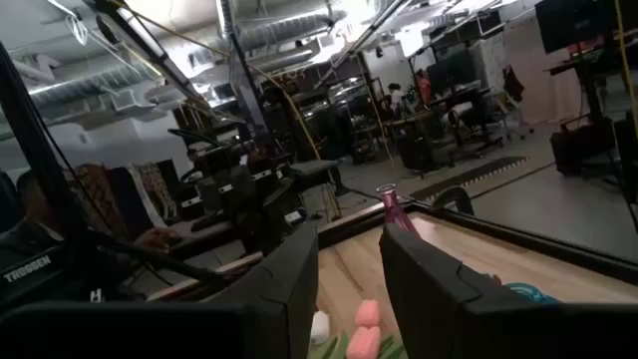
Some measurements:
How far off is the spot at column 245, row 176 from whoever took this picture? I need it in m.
Approx. 0.60 m
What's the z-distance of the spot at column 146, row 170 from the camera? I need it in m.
Approx. 5.05 m
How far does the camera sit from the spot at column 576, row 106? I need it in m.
Approx. 4.54 m
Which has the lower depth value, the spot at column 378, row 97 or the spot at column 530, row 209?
The spot at column 530, row 209
